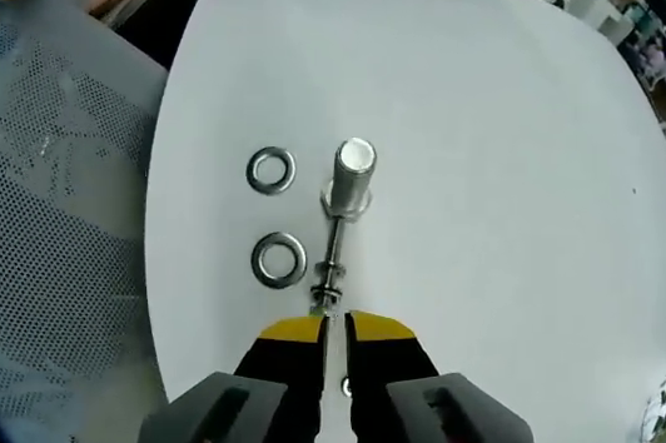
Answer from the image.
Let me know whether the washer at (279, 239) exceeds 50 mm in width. No.
